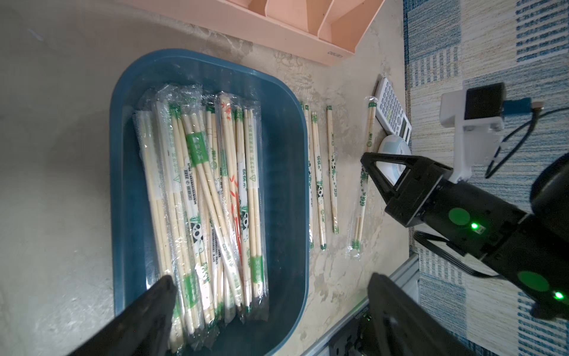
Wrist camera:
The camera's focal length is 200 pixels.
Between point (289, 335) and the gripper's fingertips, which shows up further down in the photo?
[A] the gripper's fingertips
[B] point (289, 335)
[B] point (289, 335)
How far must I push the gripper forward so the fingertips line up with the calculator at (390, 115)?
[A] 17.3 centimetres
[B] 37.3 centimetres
[B] 37.3 centimetres
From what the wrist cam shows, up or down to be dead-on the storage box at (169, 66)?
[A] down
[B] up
[B] up
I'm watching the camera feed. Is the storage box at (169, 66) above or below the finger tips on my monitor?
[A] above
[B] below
[A] above
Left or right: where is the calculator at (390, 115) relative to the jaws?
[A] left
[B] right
[B] right
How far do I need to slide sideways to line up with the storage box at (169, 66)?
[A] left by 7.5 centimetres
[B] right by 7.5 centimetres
[A] left by 7.5 centimetres
